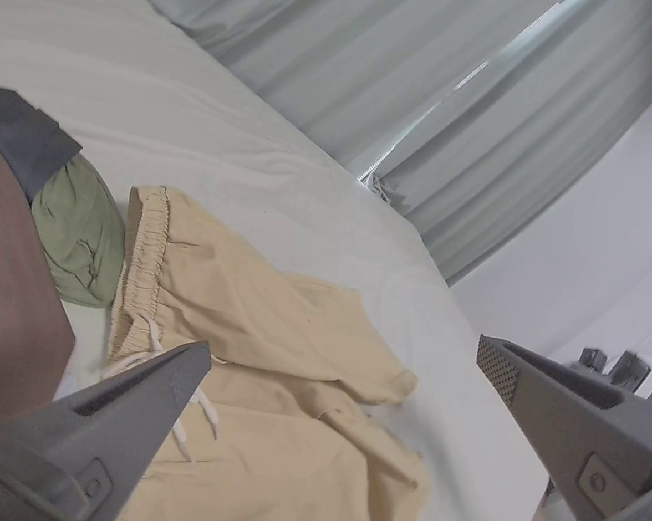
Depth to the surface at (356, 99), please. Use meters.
Approximately 1.09 m

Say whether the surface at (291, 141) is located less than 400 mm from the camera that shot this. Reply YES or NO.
NO

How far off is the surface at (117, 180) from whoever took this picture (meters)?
Approximately 0.30 m

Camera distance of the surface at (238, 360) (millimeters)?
Approximately 263 mm

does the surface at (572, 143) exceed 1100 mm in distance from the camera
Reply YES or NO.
YES

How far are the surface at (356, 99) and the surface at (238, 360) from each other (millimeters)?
Approximately 1147 mm

